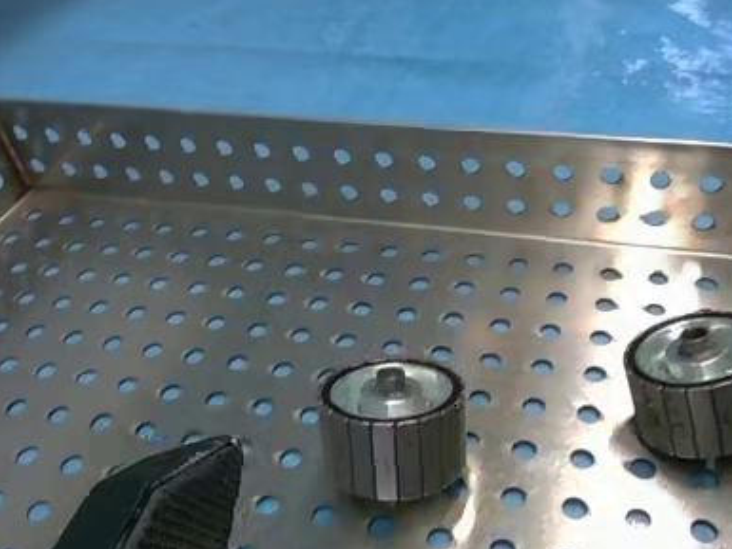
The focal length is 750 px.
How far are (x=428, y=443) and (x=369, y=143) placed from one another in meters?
0.138

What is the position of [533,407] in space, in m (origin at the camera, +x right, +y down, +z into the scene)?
(0.053, 0.042, 0.233)

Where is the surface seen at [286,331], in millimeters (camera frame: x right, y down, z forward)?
(-28, 21, 267)

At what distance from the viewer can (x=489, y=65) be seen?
0.386m

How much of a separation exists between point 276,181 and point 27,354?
0.376ft

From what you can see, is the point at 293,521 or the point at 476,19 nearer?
the point at 293,521

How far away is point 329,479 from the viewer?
0.221 m

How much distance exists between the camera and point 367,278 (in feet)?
0.926

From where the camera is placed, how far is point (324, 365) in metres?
0.254

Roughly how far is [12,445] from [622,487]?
0.189m

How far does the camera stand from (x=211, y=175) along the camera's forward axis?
1.068 ft

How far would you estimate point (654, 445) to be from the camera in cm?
21.1

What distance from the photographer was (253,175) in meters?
0.318

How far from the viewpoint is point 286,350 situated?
260mm

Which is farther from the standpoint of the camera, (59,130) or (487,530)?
(59,130)

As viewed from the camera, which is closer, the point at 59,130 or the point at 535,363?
the point at 535,363

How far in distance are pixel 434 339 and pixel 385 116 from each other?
143 millimetres

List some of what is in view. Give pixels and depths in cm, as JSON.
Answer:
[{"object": "rollers", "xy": [392, 428], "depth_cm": 19.8}]
